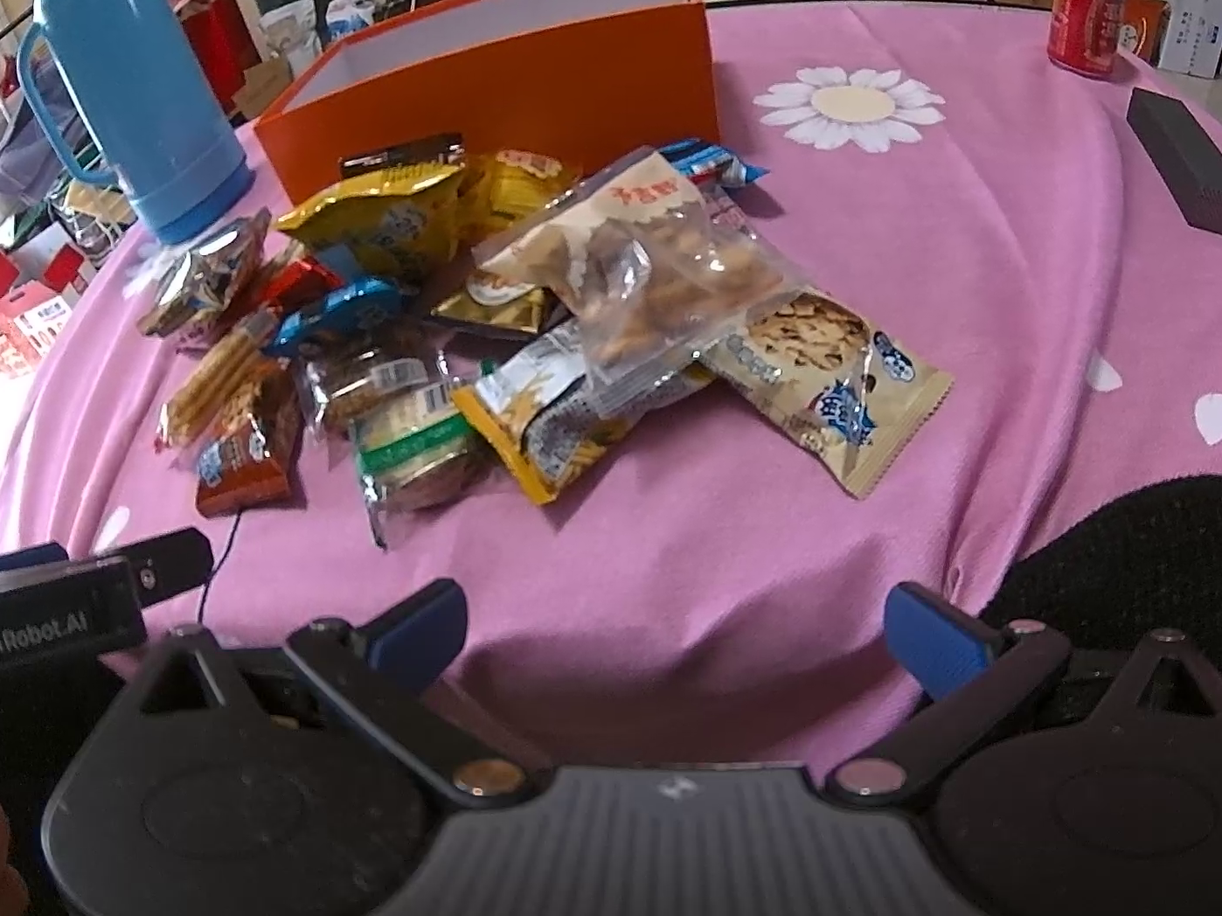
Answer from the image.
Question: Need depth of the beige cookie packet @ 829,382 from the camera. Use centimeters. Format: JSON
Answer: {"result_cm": 22.9}

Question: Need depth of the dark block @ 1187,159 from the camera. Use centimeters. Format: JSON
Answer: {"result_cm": 29.2}

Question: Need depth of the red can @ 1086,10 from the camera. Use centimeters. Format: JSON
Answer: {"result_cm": 37.7}

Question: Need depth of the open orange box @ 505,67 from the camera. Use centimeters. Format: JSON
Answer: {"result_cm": 30.7}

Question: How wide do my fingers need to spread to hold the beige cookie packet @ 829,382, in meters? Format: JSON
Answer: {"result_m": 0.073}

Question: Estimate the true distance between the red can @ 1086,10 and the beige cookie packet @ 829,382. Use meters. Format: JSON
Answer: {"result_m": 0.456}

